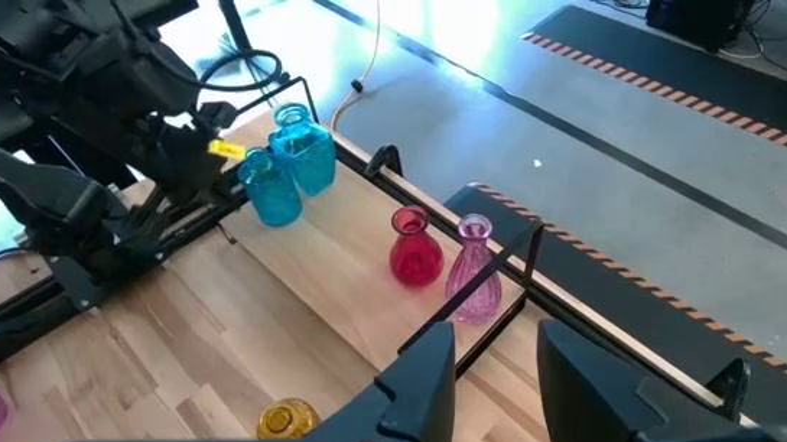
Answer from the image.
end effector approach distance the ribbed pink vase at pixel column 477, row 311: 40.1 cm.
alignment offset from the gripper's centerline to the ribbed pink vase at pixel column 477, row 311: Right: 1.6 cm and down: 19.5 cm.
